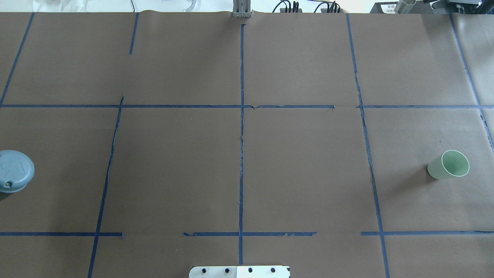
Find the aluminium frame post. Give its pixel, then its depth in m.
(241, 8), 0.990 m
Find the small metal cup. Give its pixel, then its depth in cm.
(403, 6), 107.6 cm
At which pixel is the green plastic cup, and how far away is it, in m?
(451, 163), 0.796 m
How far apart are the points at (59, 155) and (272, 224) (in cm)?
67.9
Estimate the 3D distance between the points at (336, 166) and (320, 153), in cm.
6.4
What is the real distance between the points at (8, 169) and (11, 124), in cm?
51.6
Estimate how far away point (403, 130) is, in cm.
86.8
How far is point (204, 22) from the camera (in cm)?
102.4
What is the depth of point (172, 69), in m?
0.942
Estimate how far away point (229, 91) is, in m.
0.918
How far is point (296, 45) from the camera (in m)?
0.986
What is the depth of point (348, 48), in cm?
98.2
